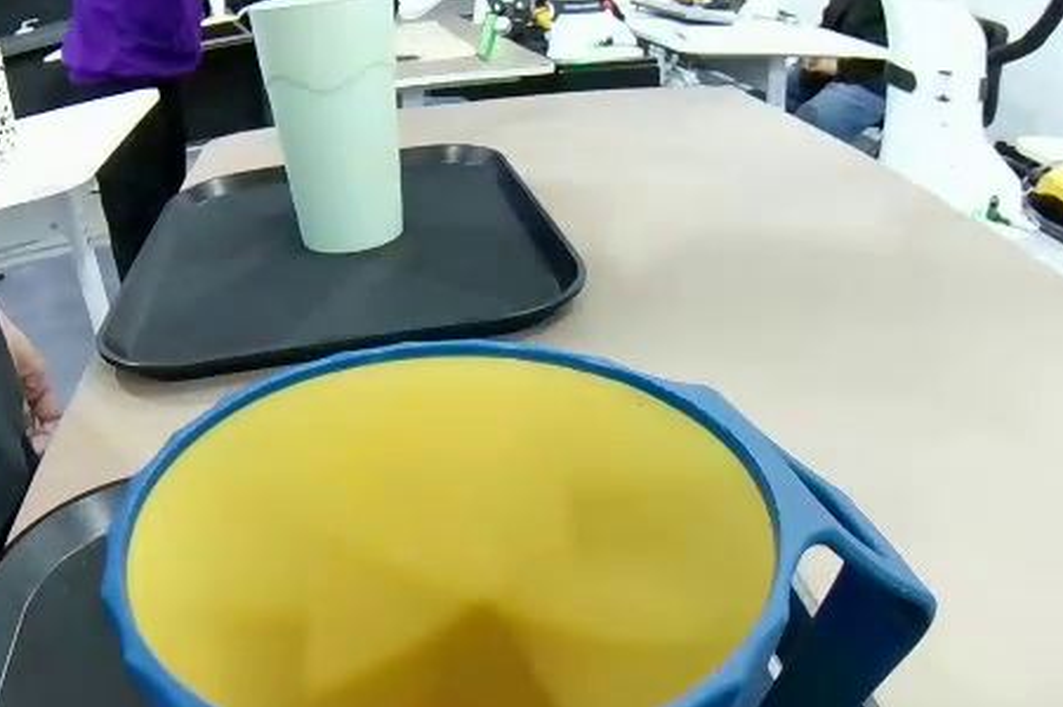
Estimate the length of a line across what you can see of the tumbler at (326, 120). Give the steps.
True span: about 7.3 cm
Endpoints: (276, 127), (398, 112)
Apparent span = sqrt((398 - 276)^2 + (127 - 112)^2) = 123 px
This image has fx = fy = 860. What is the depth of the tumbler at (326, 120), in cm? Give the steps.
Depth = focal length * true span / apparent span = 860 * 7.3 / 123 = 51.0 cm
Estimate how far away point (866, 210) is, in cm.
53.5
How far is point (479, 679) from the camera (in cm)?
14.9
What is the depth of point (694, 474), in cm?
11.4
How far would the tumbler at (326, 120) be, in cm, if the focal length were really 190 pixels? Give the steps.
Depth = focal length * true span / apparent span = 190 * 7.3 / 123 = 11.3 cm
